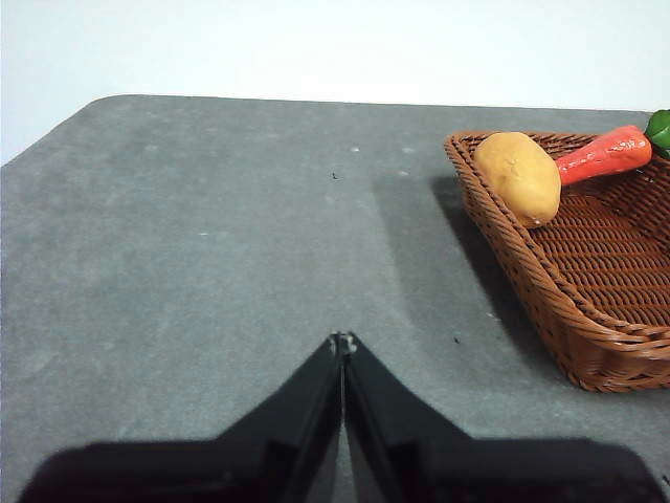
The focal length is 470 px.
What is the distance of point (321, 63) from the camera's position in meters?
0.689

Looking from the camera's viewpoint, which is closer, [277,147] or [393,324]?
[393,324]

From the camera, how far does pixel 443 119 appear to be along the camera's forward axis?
676 millimetres

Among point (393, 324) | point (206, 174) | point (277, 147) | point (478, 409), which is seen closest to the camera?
point (478, 409)

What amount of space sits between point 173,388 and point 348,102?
22.04 inches

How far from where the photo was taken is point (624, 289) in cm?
33.8

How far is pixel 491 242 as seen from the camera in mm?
368

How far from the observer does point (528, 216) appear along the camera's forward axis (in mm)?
373

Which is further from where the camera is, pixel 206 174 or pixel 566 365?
pixel 206 174

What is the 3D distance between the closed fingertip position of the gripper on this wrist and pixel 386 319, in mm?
188

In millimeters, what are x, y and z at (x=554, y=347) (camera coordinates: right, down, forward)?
(124, 56, 279)

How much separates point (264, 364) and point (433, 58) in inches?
22.49

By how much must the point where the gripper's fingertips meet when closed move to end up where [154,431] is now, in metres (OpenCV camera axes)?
(-0.094, 0.062, 0.105)

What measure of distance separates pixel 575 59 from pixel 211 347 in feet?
2.266

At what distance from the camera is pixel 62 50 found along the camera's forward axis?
26.06 inches

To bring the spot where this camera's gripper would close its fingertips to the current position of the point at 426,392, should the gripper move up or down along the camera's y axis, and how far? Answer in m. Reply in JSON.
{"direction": "down", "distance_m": 0.052}

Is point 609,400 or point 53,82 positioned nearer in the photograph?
point 609,400

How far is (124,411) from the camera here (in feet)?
0.810

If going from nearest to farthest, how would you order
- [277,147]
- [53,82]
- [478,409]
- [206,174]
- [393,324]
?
[478,409] < [393,324] < [206,174] < [277,147] < [53,82]

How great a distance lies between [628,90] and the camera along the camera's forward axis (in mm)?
743

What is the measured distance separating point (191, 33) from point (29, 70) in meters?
0.238

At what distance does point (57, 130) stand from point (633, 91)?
822 mm

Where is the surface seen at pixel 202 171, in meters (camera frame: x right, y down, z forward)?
(-0.145, -0.084, 0.492)

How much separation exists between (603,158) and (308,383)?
415 mm

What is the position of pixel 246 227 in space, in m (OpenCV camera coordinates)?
(-0.082, -0.021, 0.402)

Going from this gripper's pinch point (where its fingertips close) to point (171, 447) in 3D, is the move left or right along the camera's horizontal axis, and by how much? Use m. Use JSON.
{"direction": "left", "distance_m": 0.020}

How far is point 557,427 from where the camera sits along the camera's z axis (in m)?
0.253
